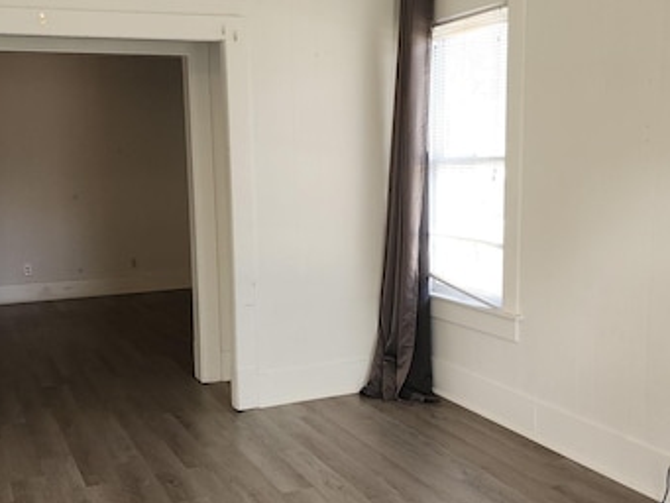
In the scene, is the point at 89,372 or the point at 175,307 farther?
the point at 175,307

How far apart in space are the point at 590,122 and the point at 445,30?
48.7 inches

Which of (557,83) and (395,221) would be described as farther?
(395,221)

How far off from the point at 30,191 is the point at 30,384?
3.52 meters

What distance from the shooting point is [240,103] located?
4.26 m

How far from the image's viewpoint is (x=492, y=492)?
10.9 feet

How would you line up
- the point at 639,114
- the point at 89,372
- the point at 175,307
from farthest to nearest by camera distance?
the point at 175,307, the point at 89,372, the point at 639,114

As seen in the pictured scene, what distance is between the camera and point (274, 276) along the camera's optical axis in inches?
176

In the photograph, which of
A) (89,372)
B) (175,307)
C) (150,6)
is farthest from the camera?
(175,307)

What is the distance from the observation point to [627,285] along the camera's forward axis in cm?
330

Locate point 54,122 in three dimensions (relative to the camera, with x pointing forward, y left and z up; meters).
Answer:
(8.08, 2.88, 1.31)

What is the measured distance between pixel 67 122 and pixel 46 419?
457 centimetres

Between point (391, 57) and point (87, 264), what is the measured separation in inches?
192

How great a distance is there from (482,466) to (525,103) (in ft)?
5.57

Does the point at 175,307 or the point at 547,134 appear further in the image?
the point at 175,307

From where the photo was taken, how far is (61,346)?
602cm

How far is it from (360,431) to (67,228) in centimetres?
515

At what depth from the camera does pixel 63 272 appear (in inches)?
322

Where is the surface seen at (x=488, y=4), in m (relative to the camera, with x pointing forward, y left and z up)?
(3.99, -0.76, 1.22)

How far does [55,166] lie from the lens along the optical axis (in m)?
8.11

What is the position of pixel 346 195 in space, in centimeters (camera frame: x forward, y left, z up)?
(459, -6, 32)

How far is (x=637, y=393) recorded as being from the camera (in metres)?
3.29

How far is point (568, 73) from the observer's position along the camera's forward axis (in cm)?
355
